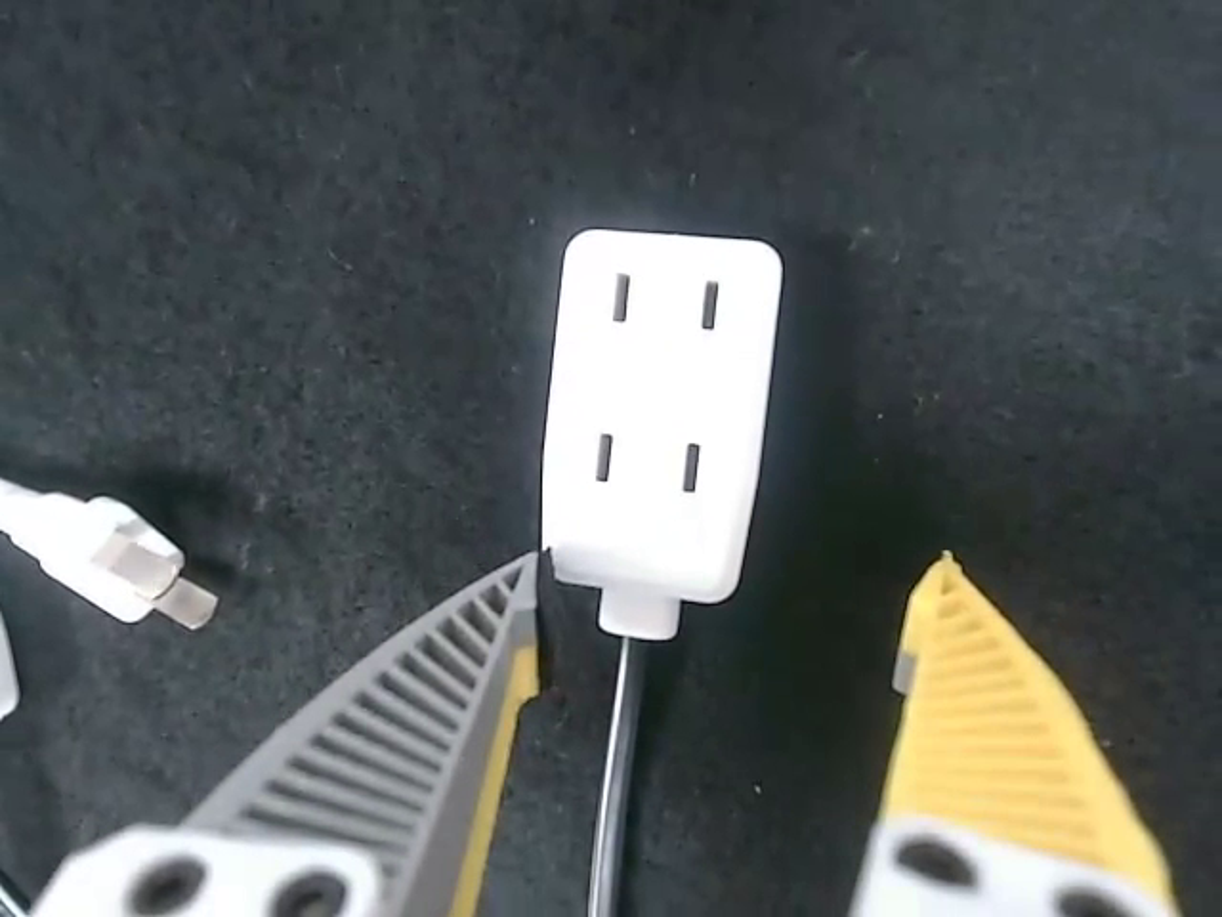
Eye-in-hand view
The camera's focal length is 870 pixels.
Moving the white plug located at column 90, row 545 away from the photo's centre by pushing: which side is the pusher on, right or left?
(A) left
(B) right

B

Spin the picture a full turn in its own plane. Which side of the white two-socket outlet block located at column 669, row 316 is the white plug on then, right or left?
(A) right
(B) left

B

